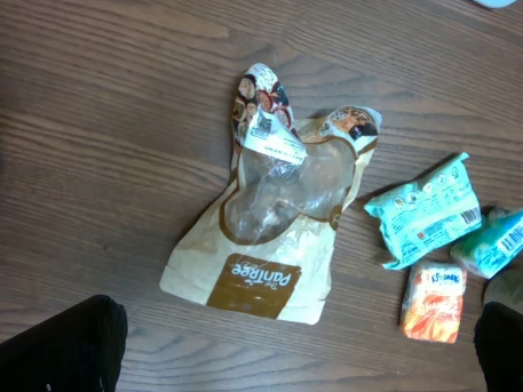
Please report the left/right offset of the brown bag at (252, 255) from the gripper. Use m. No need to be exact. Left 0.04 m
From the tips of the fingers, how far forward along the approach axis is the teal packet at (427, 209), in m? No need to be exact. 0.24 m
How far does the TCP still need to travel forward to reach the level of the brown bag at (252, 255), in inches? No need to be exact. 7 in
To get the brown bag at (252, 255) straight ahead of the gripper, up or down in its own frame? Down
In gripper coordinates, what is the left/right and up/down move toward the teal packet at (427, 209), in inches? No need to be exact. Right 5 in / down 4 in
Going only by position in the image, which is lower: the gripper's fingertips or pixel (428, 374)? Pixel (428, 374)
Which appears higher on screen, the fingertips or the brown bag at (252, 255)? The brown bag at (252, 255)
